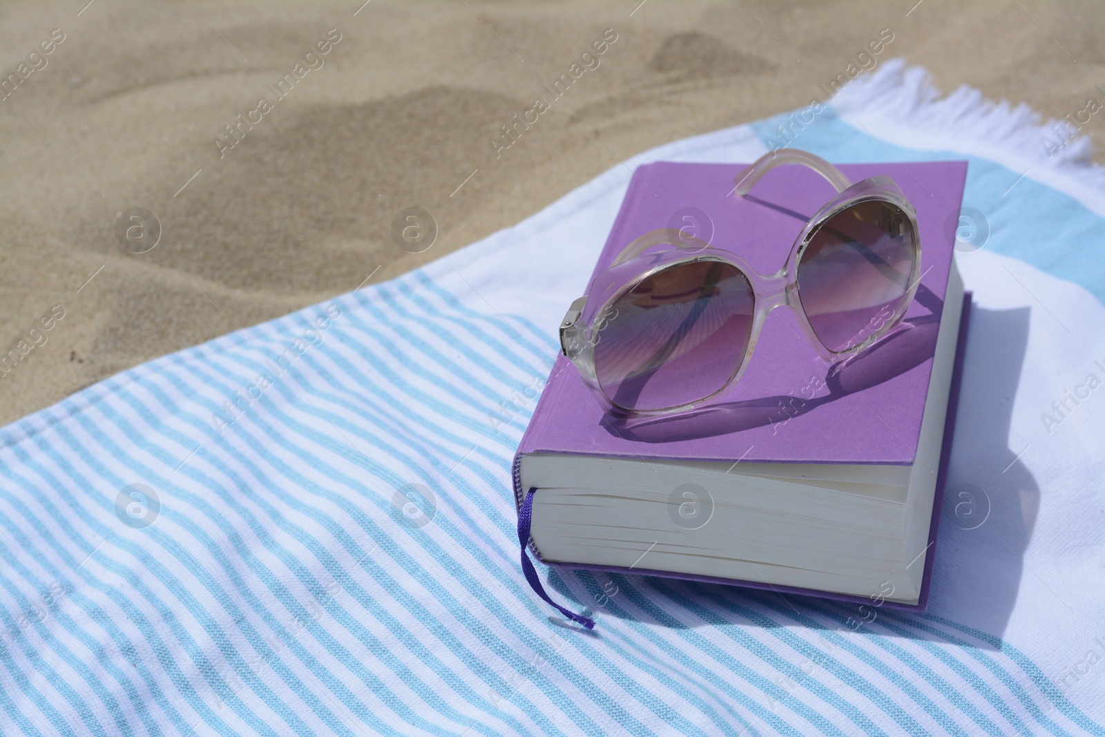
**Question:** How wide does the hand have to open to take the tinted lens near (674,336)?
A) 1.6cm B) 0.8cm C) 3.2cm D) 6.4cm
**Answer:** D

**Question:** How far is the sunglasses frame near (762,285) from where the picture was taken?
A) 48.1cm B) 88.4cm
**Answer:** A

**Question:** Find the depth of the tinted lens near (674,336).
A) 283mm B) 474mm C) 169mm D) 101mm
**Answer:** B

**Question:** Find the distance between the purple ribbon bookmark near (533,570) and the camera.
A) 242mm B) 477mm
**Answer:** B

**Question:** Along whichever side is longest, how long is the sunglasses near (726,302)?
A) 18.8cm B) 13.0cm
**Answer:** B

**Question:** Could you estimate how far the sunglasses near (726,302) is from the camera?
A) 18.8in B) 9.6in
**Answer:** A

